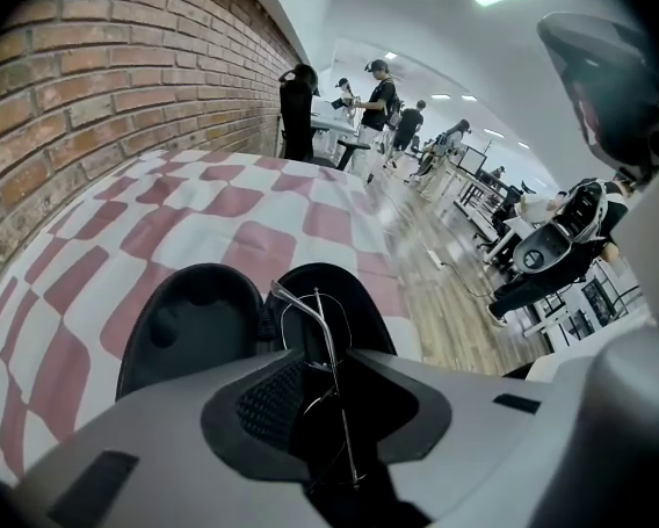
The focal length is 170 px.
quick q: the case at column 188, row 324 farther from cam than the spot at column 225, row 185? Yes or no? Answer: no
If I'm looking through this camera, how far away is the spot at column 403, row 246 in cm? Reply in plain English. Answer: That's 161.1cm.
Looking at this photo, what's the depth of the spot at column 403, row 255 in cm? Reply in plain English. Answer: 150.8cm.
Please tell me the depth of the spot at column 443, row 209 as seen from the camera. Answer in cm. Reply in plain English. Answer: It's roughly 275.3cm from the lens.
